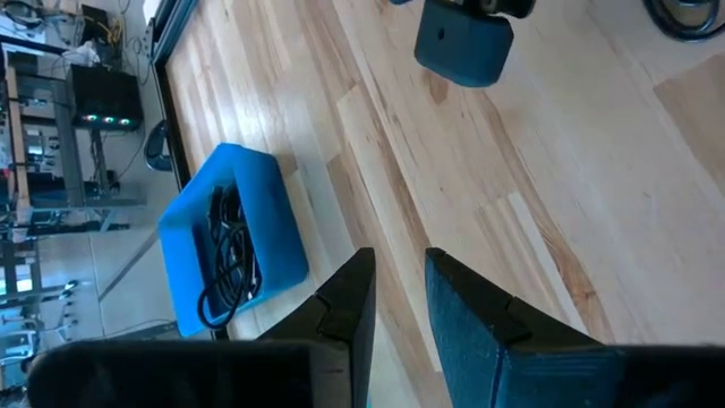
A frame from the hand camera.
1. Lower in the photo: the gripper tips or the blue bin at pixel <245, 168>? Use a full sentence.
In the photo, the gripper tips appear lower than the blue bin at pixel <245, 168>.
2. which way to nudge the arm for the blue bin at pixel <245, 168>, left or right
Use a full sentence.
In this image, the blue bin at pixel <245, 168> sits on the gripper's left.
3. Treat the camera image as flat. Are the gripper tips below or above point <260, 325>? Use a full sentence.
In the camera image, the gripper tips are above point <260, 325>.
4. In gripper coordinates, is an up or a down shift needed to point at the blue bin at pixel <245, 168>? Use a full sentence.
In the tool frame, pointing straight at the blue bin at pixel <245, 168> requires the gripper to move down.
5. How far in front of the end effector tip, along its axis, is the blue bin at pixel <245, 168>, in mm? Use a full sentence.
The forward distance from the fingertips along the approach axis to the blue bin at pixel <245, 168> is 314 millimeters.
